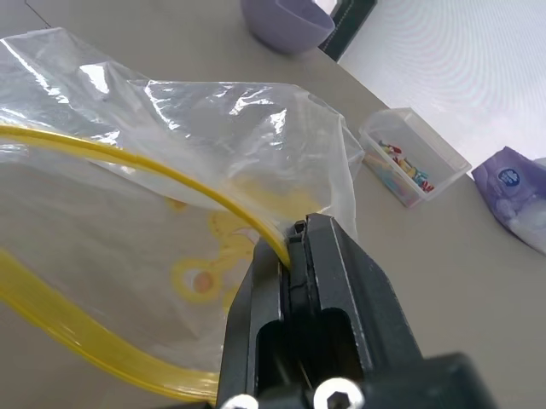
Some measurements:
Point (x=128, y=175) and point (x=322, y=325): which of them is farther from the lens?

point (x=128, y=175)

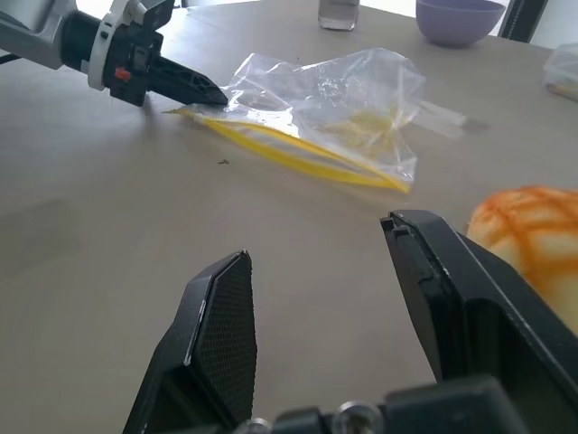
Point (x=174, y=105) and point (x=551, y=321): which of them is farther from the lens?

point (x=174, y=105)

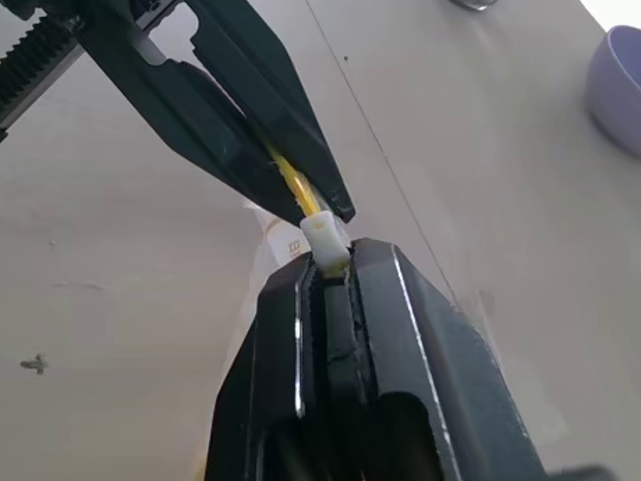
Point (x=340, y=57) and point (x=106, y=172): which of them is farther from the lens?

point (x=340, y=57)

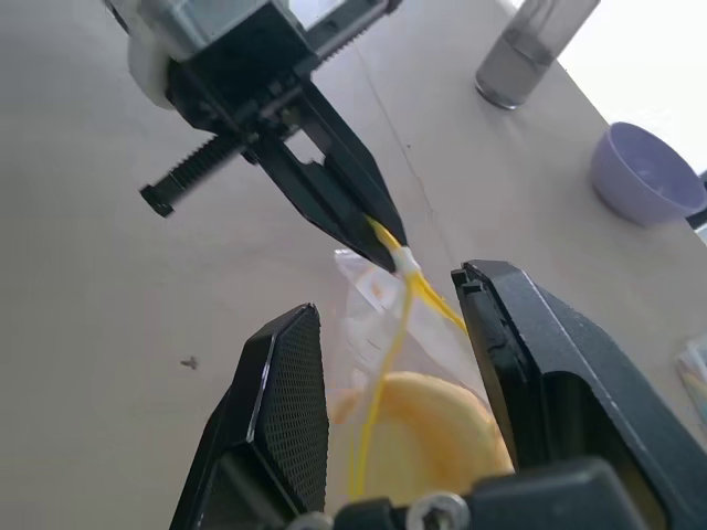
Point (x=462, y=108) and point (x=156, y=189): which of them is farther from the lens?

point (x=462, y=108)

